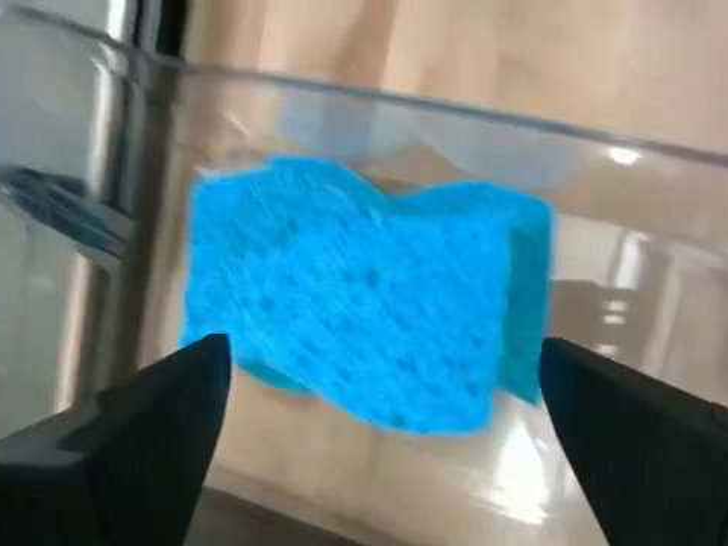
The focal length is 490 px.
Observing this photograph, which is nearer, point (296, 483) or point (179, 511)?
point (179, 511)

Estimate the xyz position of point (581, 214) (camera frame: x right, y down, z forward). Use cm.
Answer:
(7.9, -2.1, 18.1)

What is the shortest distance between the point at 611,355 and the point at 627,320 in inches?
0.54

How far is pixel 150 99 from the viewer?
21.6 cm

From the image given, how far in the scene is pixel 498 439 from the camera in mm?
189

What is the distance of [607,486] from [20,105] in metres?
0.285

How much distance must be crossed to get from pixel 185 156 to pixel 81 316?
0.084m

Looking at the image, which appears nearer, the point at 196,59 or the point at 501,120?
the point at 501,120

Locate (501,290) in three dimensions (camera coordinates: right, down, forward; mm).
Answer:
(41, 5, 147)

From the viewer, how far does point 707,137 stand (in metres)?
0.170

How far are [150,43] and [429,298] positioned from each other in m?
0.168

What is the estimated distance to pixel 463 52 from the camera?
190 millimetres

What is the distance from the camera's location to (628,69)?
0.176 m

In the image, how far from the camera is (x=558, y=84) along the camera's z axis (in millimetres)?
182

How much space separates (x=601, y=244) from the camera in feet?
0.587

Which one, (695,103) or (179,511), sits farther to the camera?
(695,103)

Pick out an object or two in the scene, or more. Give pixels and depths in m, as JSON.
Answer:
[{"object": "blue sponge", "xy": [363, 288], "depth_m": 0.155}]

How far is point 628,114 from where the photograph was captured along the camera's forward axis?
6.94 inches
